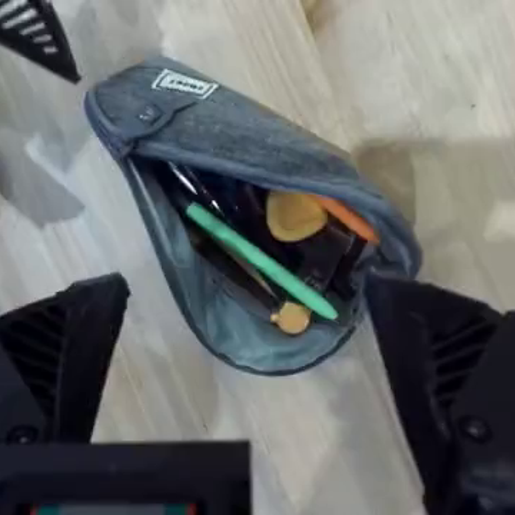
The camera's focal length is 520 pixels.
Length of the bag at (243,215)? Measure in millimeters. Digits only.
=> 217
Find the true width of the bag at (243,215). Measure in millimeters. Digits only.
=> 112
